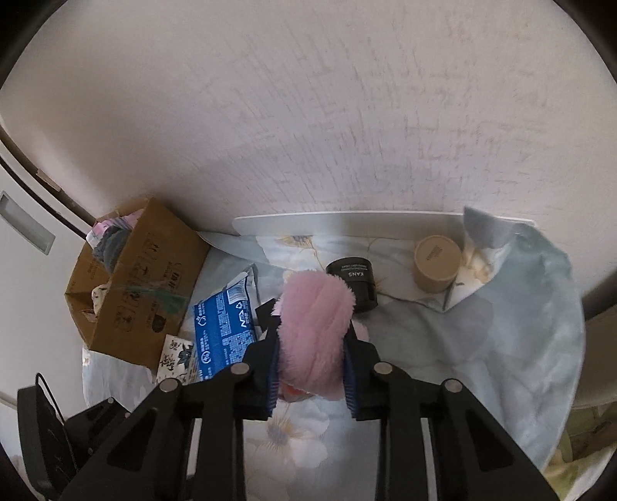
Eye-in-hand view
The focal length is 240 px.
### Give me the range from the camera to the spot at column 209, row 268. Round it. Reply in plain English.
Roughly 0.26 m from the viewpoint.

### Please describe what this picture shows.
A black two-fingered gripper holds a fluffy pink object above a table with a floral covering, on which rest a cardboard box, a blue packet, a black cylindrical container and several other small items.

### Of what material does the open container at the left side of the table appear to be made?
Brown corrugated cardboard

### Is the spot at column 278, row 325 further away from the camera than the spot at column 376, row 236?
Nope

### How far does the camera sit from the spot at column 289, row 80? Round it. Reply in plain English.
Looks like 0.10 m.

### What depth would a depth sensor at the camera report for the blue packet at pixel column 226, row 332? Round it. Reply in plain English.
I'd say 0.18 m.

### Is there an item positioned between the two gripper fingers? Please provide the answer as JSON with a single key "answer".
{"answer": "yes"}

